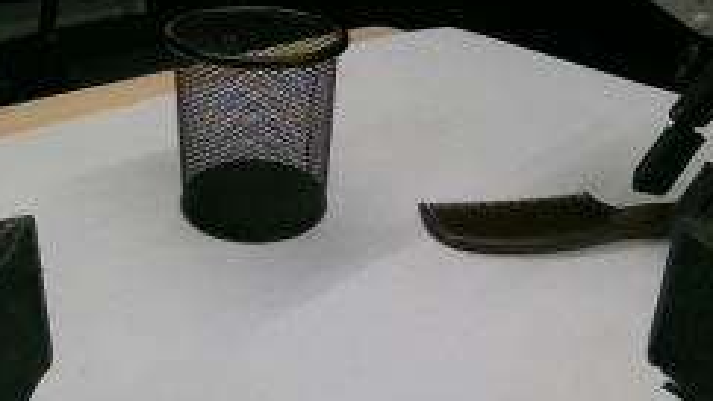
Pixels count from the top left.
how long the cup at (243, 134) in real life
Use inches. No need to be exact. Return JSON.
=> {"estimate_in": 5}
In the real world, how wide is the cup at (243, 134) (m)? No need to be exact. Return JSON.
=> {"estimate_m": 0.08}
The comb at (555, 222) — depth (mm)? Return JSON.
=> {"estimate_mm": 355}
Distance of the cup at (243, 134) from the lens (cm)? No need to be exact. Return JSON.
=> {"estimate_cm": 30}
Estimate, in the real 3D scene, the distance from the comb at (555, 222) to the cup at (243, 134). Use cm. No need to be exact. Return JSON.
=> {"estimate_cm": 18}
